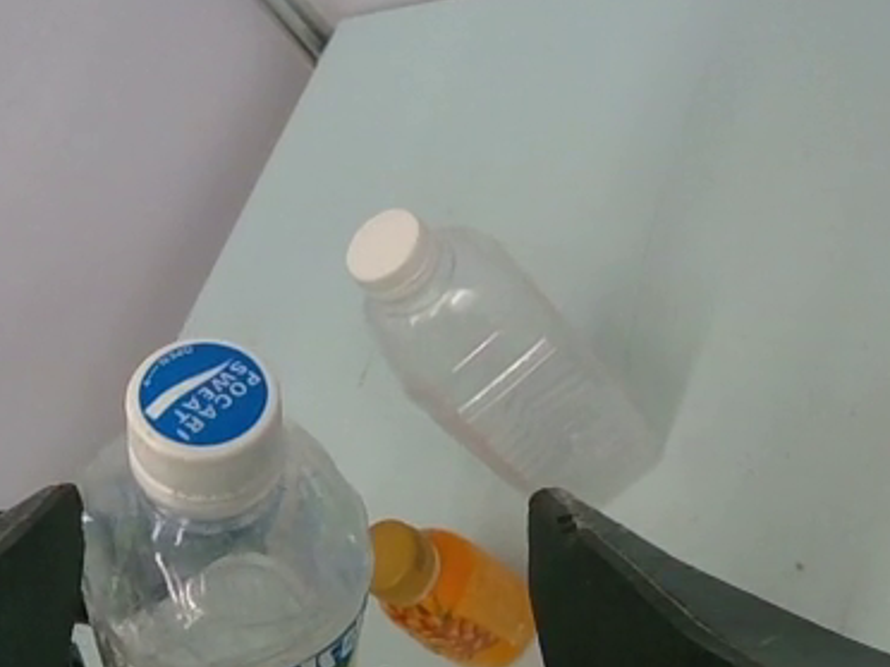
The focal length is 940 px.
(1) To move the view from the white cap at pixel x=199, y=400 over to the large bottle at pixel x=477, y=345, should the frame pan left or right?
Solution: Right
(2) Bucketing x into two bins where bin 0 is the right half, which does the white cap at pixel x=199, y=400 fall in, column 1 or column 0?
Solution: Column 1
